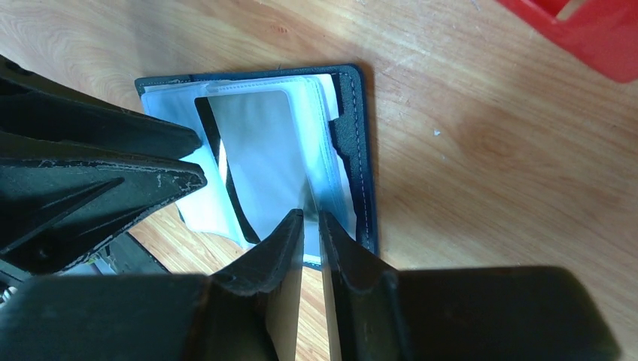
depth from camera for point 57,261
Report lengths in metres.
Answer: It's roughly 0.140 m from the lens.
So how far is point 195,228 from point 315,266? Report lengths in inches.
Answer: The distance is about 3.8 in.
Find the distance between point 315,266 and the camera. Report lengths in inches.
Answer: Approximately 6.8 in.
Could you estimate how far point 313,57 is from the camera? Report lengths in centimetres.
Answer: 12.2 cm, roughly.
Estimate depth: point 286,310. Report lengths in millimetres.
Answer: Depth: 76 mm.
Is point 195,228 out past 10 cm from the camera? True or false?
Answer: True
